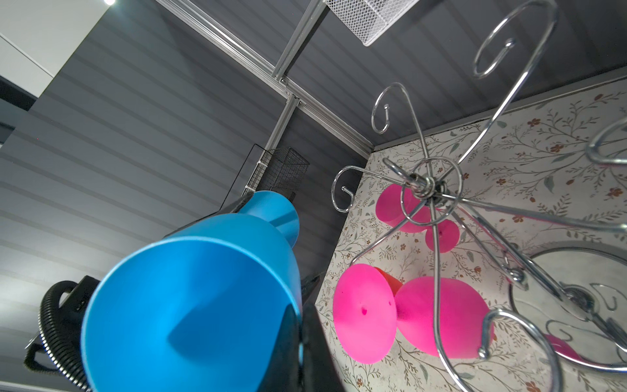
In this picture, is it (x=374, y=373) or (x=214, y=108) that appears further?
(x=214, y=108)

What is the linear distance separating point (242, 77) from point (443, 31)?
1.931 feet

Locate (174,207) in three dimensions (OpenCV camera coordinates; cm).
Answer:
(-38.2, 4.6, 66.2)

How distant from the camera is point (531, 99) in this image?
466mm

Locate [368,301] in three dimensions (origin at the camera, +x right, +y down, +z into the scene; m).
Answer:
(0.061, 0.093, 0.199)

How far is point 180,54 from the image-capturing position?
68.5 cm

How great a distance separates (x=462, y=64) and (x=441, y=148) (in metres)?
0.196

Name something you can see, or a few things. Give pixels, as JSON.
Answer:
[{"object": "pink glass", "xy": [464, 319]}]

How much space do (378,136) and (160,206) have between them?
0.789 metres

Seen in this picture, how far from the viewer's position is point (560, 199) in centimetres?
35.5

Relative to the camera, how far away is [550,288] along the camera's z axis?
0.726ft

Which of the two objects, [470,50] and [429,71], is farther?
[429,71]

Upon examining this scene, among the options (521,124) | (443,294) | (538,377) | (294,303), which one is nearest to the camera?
(294,303)

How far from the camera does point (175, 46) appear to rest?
68.0 cm

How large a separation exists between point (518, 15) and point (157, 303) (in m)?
0.620

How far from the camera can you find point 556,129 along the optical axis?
40.0 cm

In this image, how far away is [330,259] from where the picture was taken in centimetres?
87.3

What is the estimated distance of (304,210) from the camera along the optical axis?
0.833 meters
